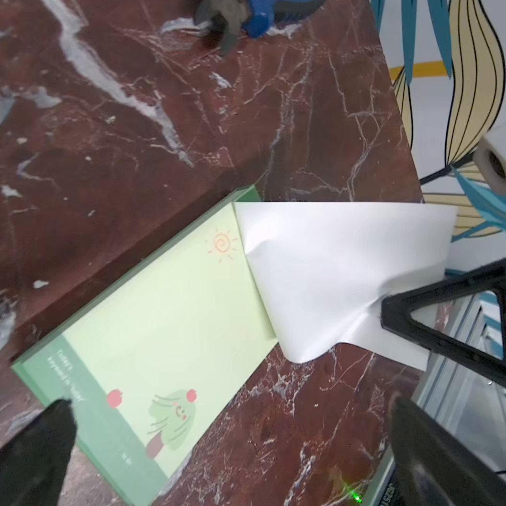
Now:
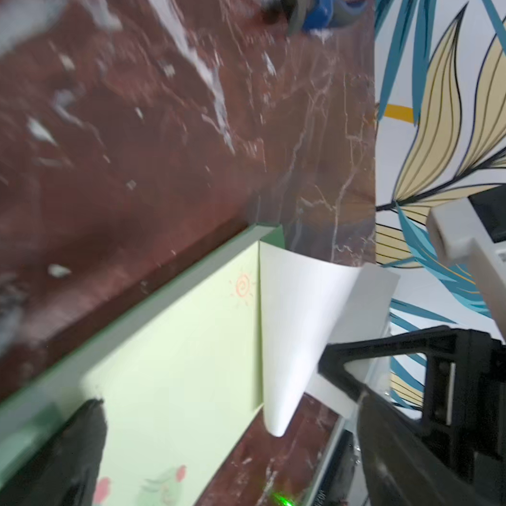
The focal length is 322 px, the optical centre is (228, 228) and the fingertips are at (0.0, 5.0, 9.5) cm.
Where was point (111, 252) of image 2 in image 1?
[82, 264]
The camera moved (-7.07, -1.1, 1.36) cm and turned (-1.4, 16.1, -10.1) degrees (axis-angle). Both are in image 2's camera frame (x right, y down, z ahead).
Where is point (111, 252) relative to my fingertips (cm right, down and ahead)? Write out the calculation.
Same point in image 1: (82, 264)
Lens distortion: small
Corrected for the turn = (82, 264) rotated by (1.4, -16.1, 10.1) degrees = (-51, 222)
Disparity in x = -51 − 111 = -162 px
Pixels from centre = -51 − 228 = -279 px
Depth = (focal length × move right − pixels from centre × move ahead) ÷ disparity = (322 × (-7.07) − (-279) × 1.36) ÷ (-162) = (-2276.54 − (-379.44)) ÷ (-162) = -1897.1 ÷ (-162) = 11.7 cm
Right of the camera = (x − centre x) × depth ÷ focal length = (111 − 228) × 11.7 ÷ 322 = -4.3 cm
Down from the camera = (y − centre y) × depth ÷ focal length = (252 − 228) × 11.7 ÷ 322 = 0.9 cm
From the fingertips = (right, down, depth) − fingertips = (-4.3, 0.9, 11.7) − (0.0, 5.0, 9.5) = (-4.3, -4.1, 2.2) cm
Would closing now pinch that exact spot? no
